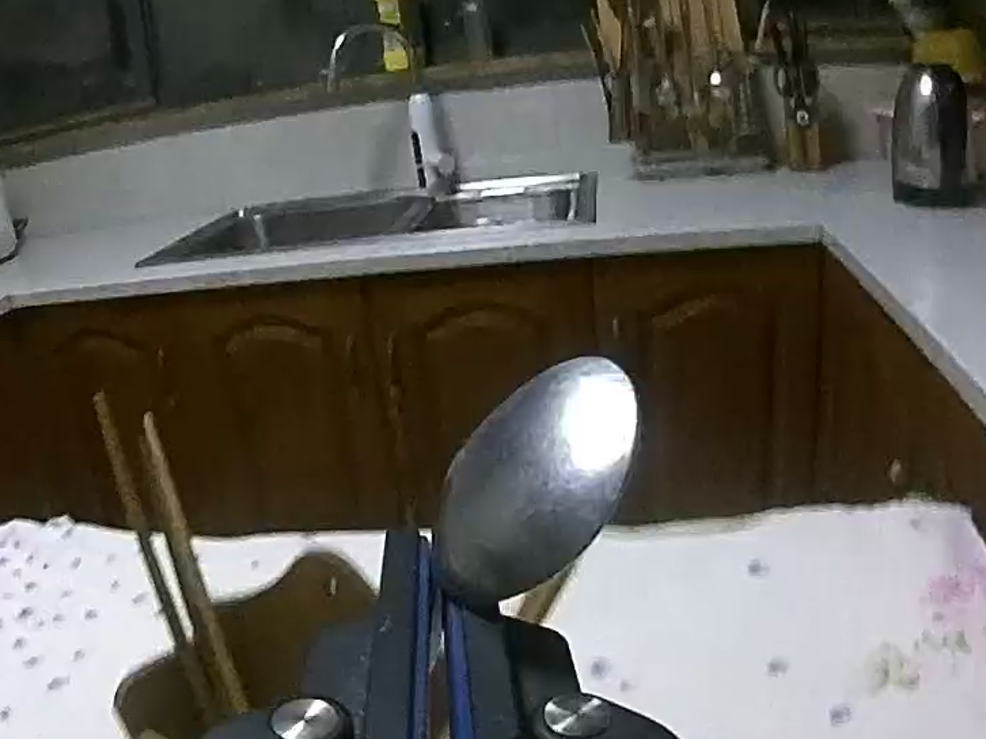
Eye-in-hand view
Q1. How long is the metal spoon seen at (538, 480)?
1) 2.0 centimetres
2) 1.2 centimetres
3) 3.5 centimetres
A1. 3) 3.5 centimetres

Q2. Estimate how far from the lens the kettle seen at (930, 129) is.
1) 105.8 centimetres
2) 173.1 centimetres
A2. 1) 105.8 centimetres

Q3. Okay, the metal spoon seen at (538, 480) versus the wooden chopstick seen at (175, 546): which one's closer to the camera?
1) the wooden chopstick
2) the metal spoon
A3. 2) the metal spoon

